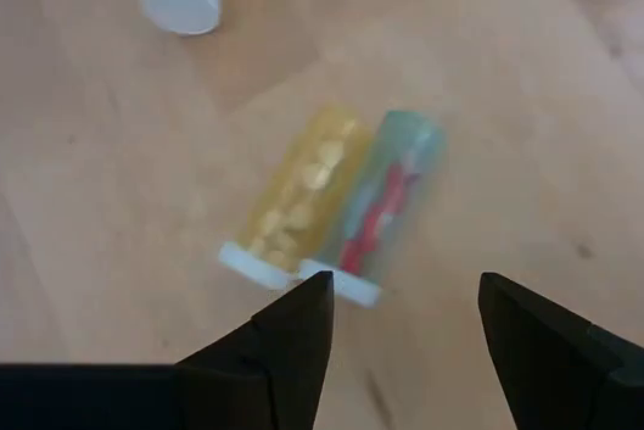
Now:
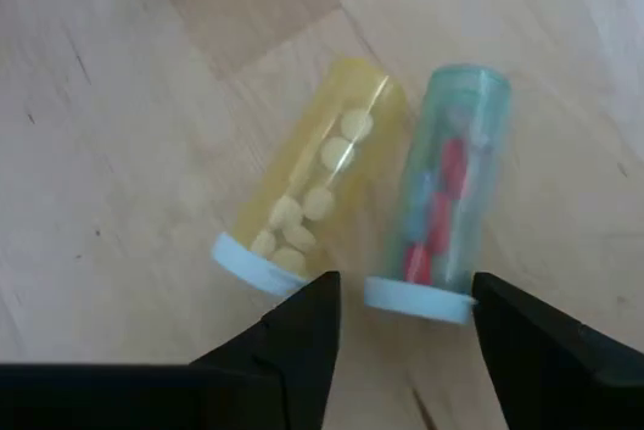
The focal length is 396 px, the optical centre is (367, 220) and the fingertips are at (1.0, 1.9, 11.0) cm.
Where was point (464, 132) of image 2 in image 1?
[401, 162]
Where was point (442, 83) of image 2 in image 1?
[387, 123]
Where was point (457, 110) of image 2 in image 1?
[396, 145]
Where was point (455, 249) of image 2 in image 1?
[383, 251]
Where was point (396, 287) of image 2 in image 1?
[339, 277]
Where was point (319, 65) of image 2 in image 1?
[303, 103]
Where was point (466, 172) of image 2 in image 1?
[400, 192]
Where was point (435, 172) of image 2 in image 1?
[374, 192]
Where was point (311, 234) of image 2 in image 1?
[292, 239]
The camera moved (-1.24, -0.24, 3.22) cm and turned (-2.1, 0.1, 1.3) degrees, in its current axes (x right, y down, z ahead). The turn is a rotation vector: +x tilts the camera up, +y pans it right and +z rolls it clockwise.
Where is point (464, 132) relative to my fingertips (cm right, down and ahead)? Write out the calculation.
Same point in image 1: (401, 162)
Lens distortion: small
Corrected for the turn = (401, 162) rotated by (2.1, -0.1, -1.3) degrees = (399, 146)
Shift in x = 399 - 464 = -65 px
Pixels from centre = 399 - 367 = 32 px
Depth = (focal length * move right - pixels from centre * move ahead) / shift = (396 * (-1.24) - 32 * 3.22) / (-65) = (-491.04 - 103.04) / (-65) = -594.08 / (-65) = 9.1 cm
Right of the camera = (x - centre x) * depth / focal length = (464 - 367) * 9.1 / 396 = 2.2 cm
Down from the camera = (y - centre y) * depth / focal length = (132 - 220) * 9.1 / 396 = -2.0 cm
From the fingertips = (right, down, depth) - fingertips = (2.2, -2.0, 9.1) - (1.0, 1.9, 11.0) = (1.2, -3.9, -1.9) cm
Between the fingers? no
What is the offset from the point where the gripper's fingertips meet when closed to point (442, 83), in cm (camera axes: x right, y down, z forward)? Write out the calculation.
Same point in image 1: (387, 123)
Lens distortion: small
Corrected for the turn = (387, 123) rotated by (2.1, -0.1, -1.3) degrees = (384, 107)
Shift in x = 384 - 442 = -58 px
Pixels from centre = 384 - 367 = 17 px
Depth = (focal length * move right - pixels from centre * move ahead) / shift = (396 * (-1.24) - 17 * 3.22) / (-58) = (-491.04 - 54.74) / (-58) = -545.78 / (-58) = 9.4 cm
Right of the camera = (x - centre x) * depth / focal length = (442 - 367) * 9.4 / 396 = 1.8 cm
Down from the camera = (y - centre y) * depth / focal length = (83 - 220) * 9.4 / 396 = -3.3 cm
From the fingertips = (right, down, depth) - fingertips = (1.8, -3.3, 9.4) - (1.0, 1.9, 11.0) = (0.8, -5.2, -1.6) cm
Between the fingers? no
